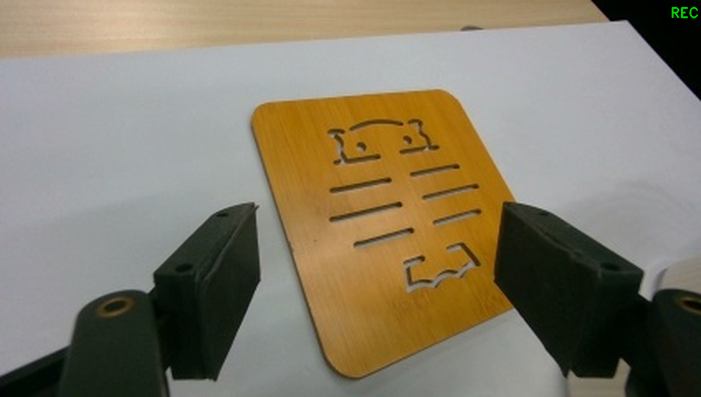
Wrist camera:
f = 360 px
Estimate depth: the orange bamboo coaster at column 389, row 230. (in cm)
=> 18.0 cm
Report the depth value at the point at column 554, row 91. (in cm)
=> 29.4 cm
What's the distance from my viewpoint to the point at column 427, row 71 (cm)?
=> 25.4 cm
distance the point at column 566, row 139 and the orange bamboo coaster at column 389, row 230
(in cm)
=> 18.0 cm
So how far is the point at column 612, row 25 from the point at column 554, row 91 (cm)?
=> 18.6 cm
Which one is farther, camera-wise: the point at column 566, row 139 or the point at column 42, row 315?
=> the point at column 566, row 139
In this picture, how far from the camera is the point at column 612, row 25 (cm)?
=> 39.2 cm
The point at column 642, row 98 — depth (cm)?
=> 33.7 cm
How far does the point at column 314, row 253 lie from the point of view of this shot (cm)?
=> 16.2 cm
